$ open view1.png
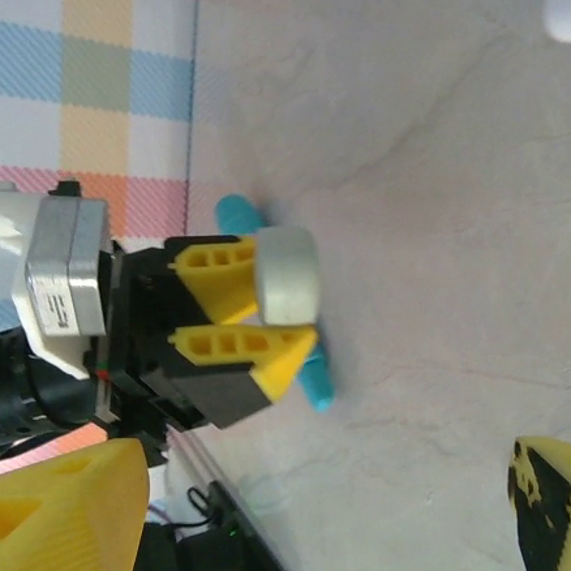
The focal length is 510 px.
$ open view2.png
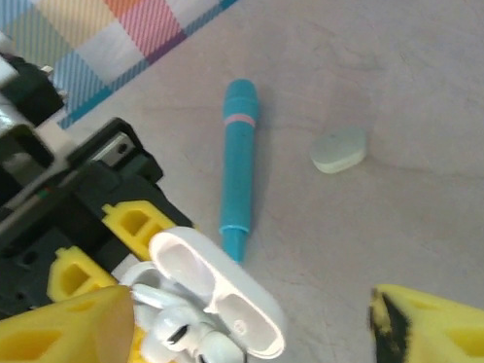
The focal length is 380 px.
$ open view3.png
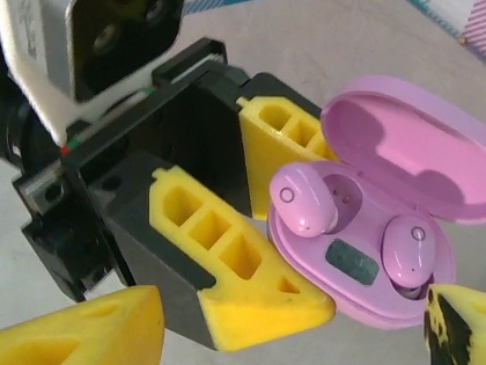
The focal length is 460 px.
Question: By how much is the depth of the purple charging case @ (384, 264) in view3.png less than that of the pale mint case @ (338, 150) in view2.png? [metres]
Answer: 0.258 meters

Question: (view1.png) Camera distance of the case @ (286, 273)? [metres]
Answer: roughly 0.220 meters

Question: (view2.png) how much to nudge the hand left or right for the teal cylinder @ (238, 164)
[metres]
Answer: left 0.010 meters

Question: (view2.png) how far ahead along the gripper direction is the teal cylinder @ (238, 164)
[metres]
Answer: roughly 0.308 meters

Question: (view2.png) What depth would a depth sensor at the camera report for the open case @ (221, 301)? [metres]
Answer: roughly 0.134 meters

